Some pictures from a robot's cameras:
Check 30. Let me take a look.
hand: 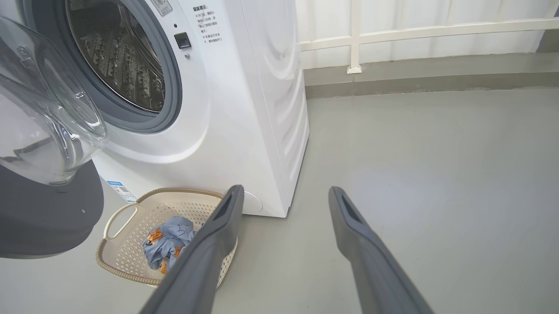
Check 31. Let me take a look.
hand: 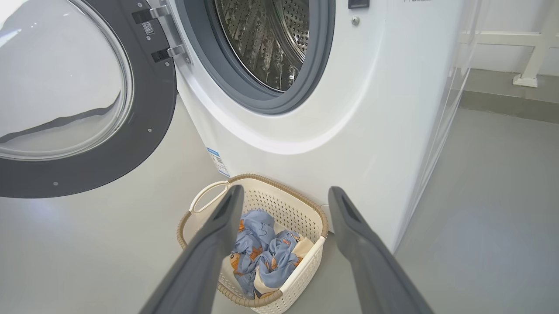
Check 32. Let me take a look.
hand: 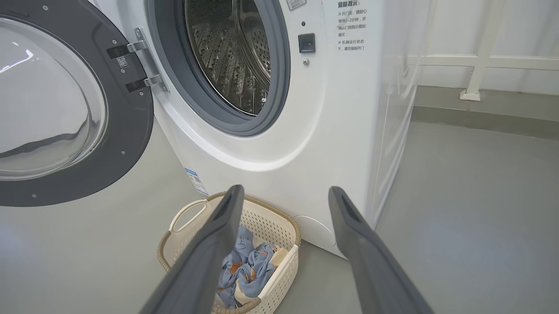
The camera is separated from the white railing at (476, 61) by 76 cm.
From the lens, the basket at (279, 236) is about 51 cm away.
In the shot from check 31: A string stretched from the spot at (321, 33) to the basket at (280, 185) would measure 31 cm.
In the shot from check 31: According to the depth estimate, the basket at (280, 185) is 48 cm from the camera.
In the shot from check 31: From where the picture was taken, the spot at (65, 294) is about 49 cm away.
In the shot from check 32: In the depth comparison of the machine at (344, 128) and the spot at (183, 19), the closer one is the machine at (344, 128).
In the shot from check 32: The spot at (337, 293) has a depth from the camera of 44 cm.
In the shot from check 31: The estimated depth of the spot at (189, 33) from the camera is 42 cm.
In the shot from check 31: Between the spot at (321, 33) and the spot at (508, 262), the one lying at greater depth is the spot at (508, 262).
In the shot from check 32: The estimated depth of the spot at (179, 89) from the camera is 47 cm.
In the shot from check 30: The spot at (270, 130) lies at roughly 43 cm from the camera.
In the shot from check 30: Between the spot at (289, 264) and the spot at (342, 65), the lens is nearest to the spot at (289, 264).
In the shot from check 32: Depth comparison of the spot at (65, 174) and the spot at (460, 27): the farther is the spot at (460, 27).
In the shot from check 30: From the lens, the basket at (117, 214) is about 50 cm away.
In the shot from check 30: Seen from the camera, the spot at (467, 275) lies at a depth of 40 cm.
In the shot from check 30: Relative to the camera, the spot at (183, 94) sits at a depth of 39 cm.
